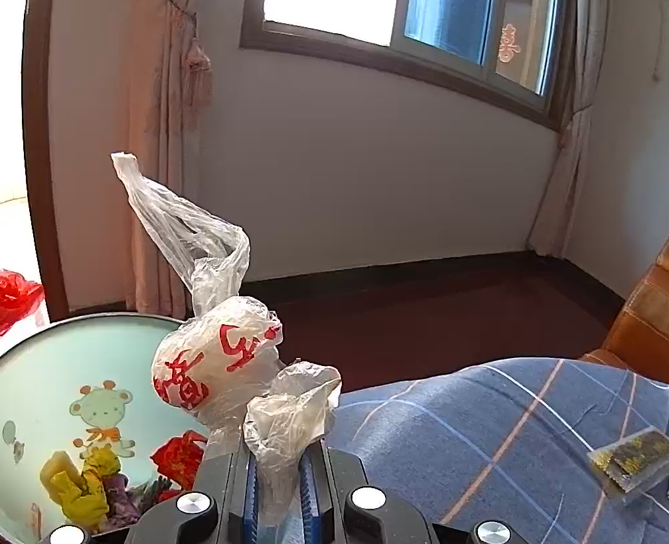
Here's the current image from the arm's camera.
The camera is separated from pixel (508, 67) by 69 inches.
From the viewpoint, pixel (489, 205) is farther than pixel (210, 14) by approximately 42 inches.
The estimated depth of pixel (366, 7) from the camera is 47 inches.
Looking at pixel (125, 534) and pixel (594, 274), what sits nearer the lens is pixel (125, 534).
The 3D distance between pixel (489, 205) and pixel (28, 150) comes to 76 inches.
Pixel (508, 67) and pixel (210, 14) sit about 59 inches from each other.
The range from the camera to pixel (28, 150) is 31 inches.
